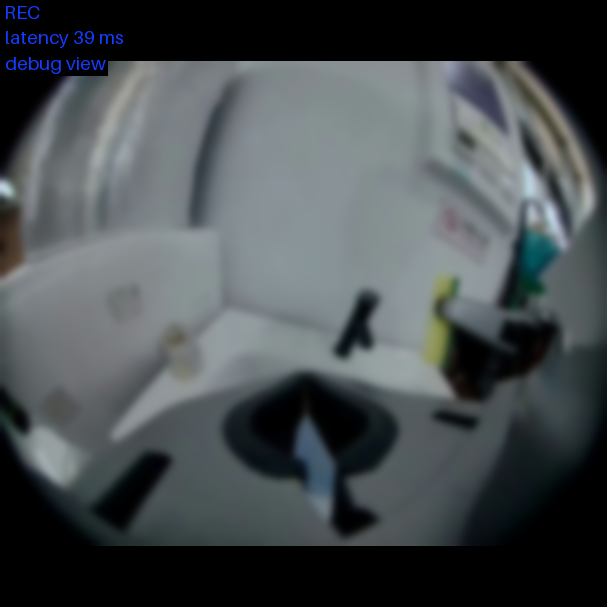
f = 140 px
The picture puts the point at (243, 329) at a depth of 35 centimeters.
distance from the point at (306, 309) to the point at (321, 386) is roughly 33 centimeters
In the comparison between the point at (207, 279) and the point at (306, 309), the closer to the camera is the point at (207, 279).
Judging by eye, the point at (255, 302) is 42 centimeters from the camera.
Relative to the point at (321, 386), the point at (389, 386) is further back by 23 centimeters.
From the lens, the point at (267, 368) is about 32 centimeters away.
